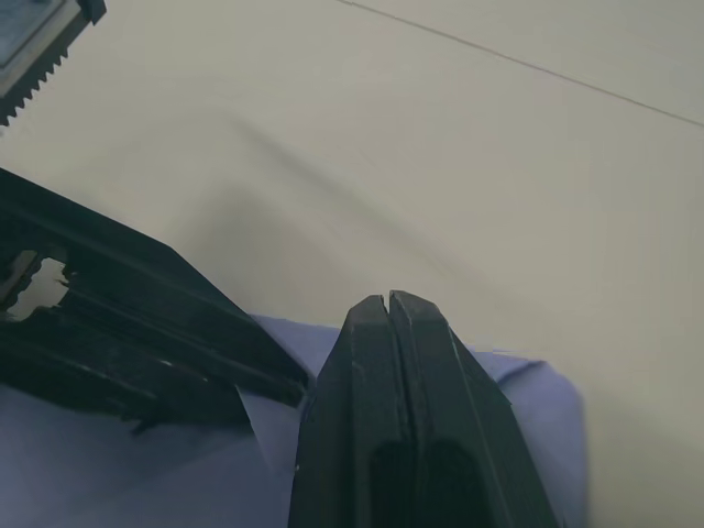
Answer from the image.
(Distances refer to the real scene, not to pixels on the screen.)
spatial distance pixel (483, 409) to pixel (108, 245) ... 0.071 metres.
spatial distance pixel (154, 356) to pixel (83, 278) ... 0.020 metres.
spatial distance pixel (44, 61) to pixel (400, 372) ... 0.092 metres.
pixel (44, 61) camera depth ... 0.085 metres.
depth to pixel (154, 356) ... 0.081 metres.
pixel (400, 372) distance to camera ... 0.066 metres.
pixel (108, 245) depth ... 0.080 metres.
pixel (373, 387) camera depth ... 0.063 metres.
